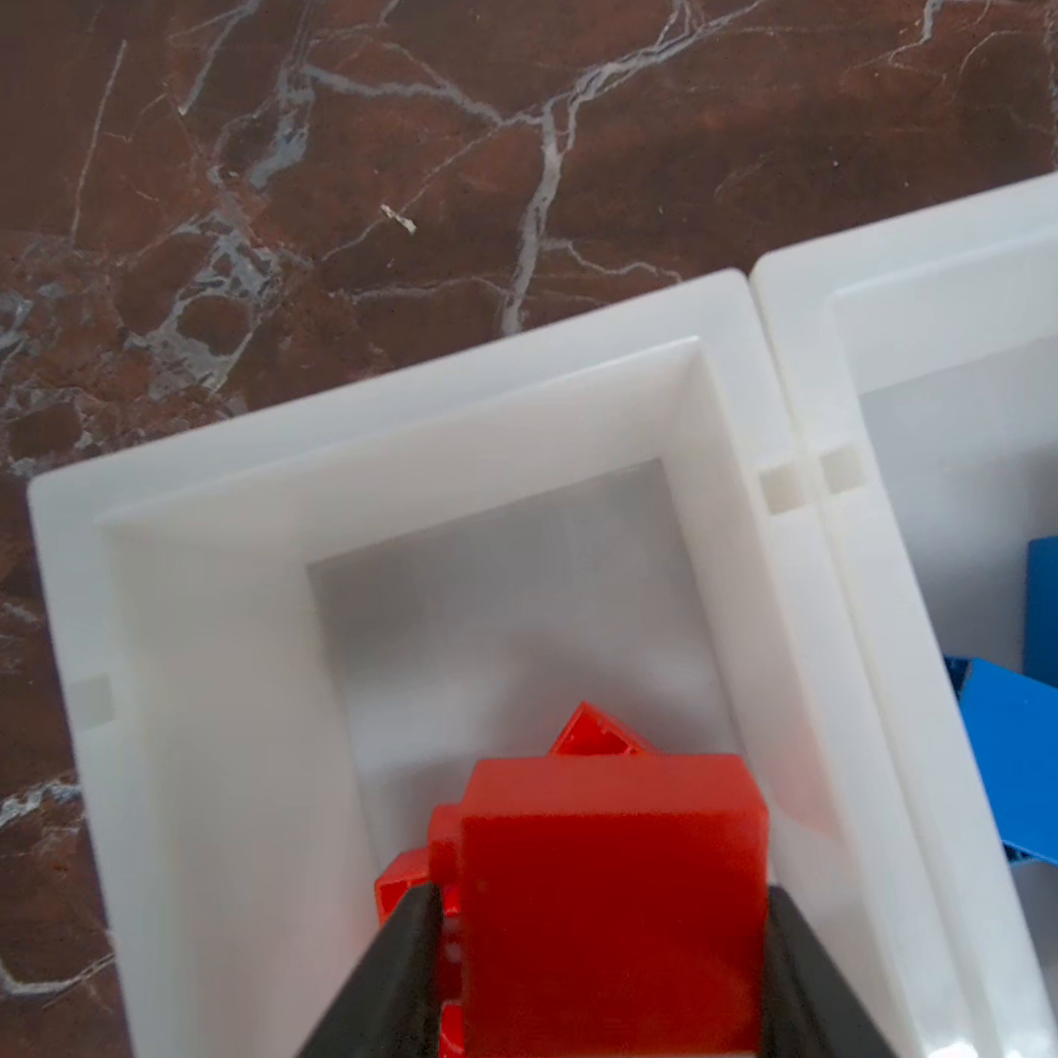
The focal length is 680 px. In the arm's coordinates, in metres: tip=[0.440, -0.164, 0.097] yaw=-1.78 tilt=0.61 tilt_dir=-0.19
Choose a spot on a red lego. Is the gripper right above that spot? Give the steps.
Red lego: pixel (611, 920)
Going straight down, the gripper lands at: (595, 931)
Gap right in the image ≈ 0.002 m
Gap up in the image ≈ 0.006 m
Image right, in the arm's axes = (cos(yaw), sin(yaw)) = (cos(-1.78), sin(-1.78)) = (-0.208, -0.978)
Image up, in the arm's axes = (-sin(yaw), cos(yaw)) = (0.978, -0.208)
Move = gap right × image right + gap up × image up = 0.002 × (-0.208, -0.978) + 0.006 × (0.978, -0.208) = (0.005, -0.003) m
Target = tip + move = (0.440, -0.164) + (0.005, -0.003) = (0.445, -0.167) m
Length of the move = √(0.005² + (-0.003)²) = 0.006 m
Lined up (within 0.02 m)? 0.006 < 0.02, so yes
